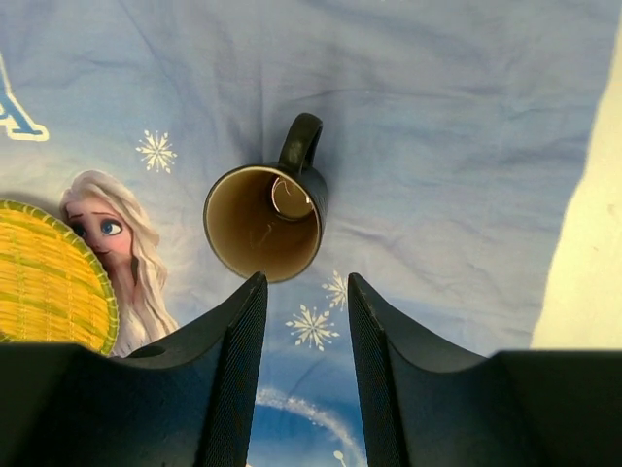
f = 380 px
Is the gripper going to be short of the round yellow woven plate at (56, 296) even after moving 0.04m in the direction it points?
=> Yes.
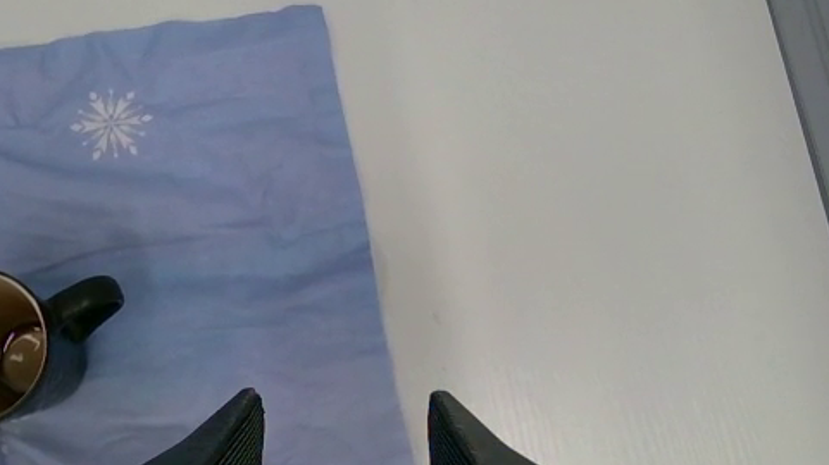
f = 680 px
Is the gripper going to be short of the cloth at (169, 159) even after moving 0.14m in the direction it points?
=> Yes.
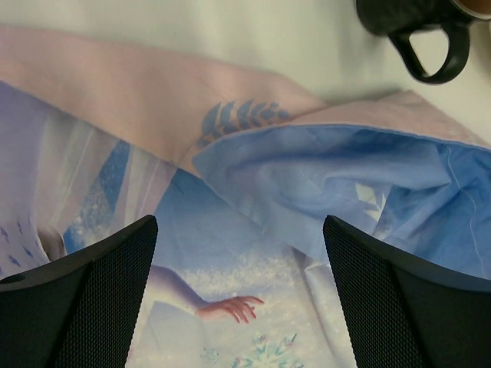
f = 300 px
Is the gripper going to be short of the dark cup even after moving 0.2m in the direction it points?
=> No.
